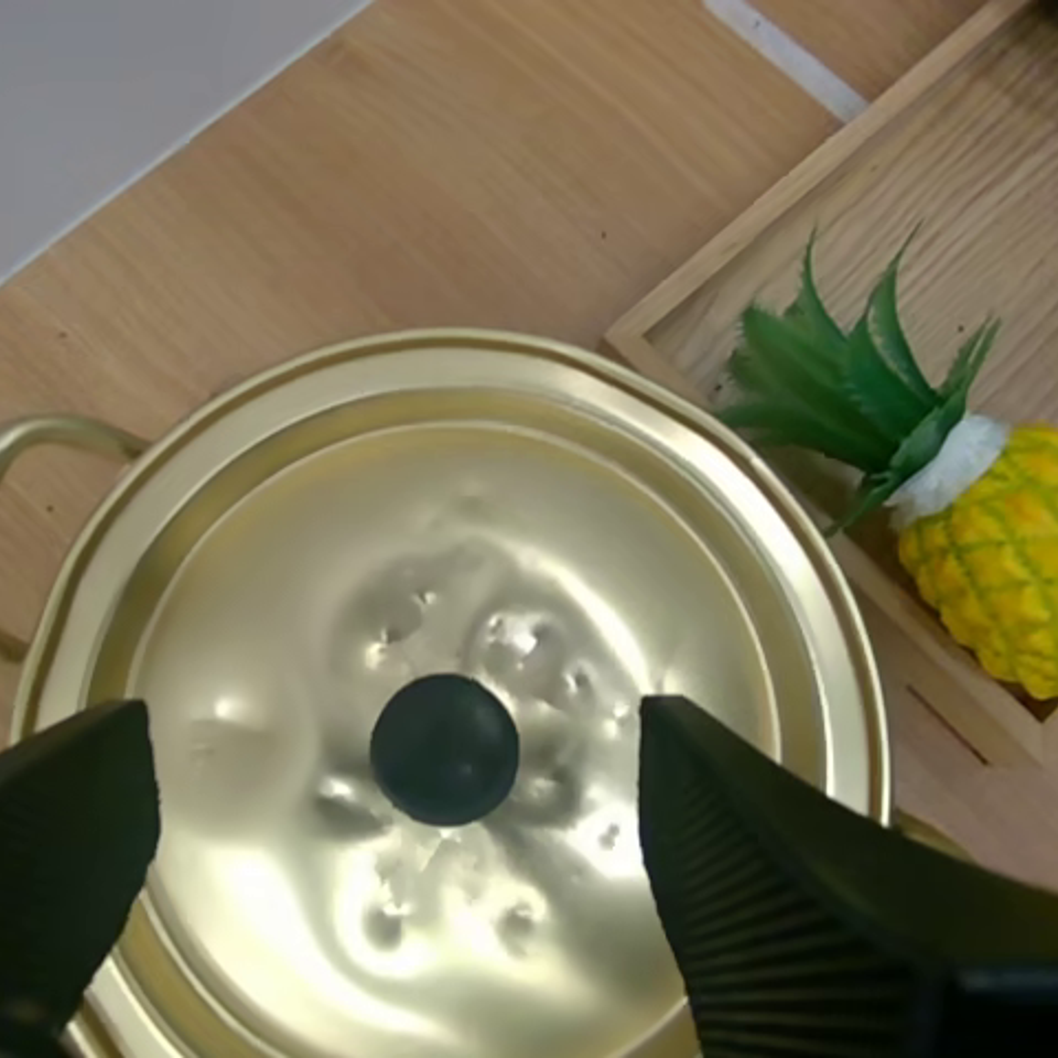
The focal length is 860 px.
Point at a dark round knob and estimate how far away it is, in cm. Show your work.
Pixel: (444, 748)
Edge pixels: (392, 698), (496, 803)
Apparent size = √((496 − 392)² + (803 − 698)²) = 148 px
Actual size ≈ 2.7 cm
Depth = focal length × actual size ÷ apparent size = 860 × 2.7 ÷ 148 = 15.7 cm
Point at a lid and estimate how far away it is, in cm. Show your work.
Pixel: (391, 589)
Edge pixels: (23, 694), (876, 694)
Apparent size = 876 − 23 = 853 px
Actual size ≈ 16.8 cm
Depth = focal length × actual size ÷ apparent size = 860 × 16.8 ÷ 853 = 16.9 cm
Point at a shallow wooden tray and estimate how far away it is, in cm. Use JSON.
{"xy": [1032, 166], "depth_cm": 27.0}
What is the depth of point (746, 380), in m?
0.222
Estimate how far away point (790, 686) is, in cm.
17.2
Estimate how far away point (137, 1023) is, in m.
0.157
